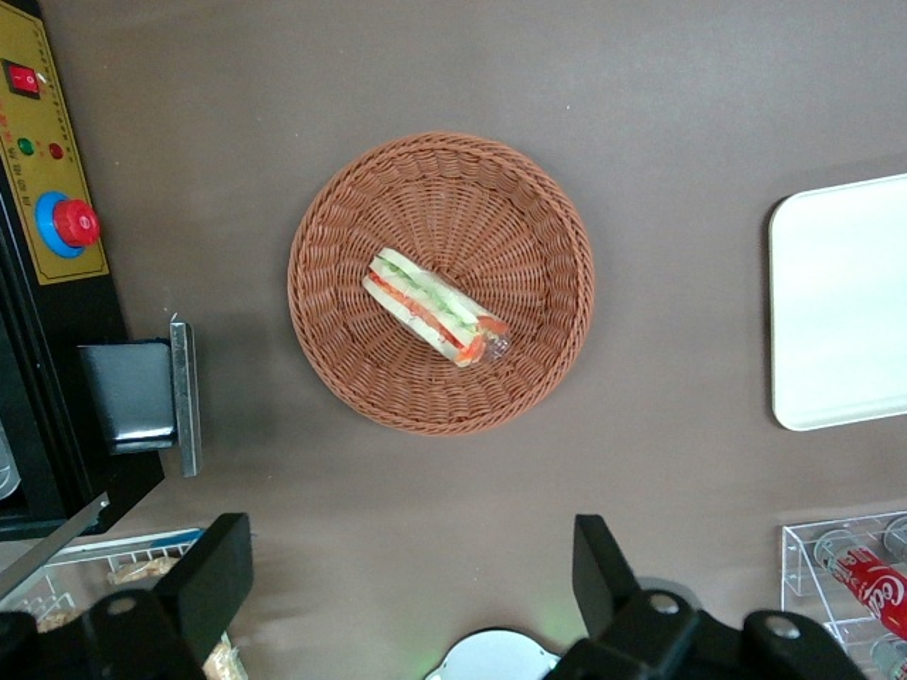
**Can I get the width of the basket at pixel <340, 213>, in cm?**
Approx. 29.0 cm

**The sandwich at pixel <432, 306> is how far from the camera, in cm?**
Approx. 48.7 cm

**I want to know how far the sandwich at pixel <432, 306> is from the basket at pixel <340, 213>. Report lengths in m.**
Approx. 0.135 m

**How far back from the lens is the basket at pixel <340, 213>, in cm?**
Approx. 52.6 cm

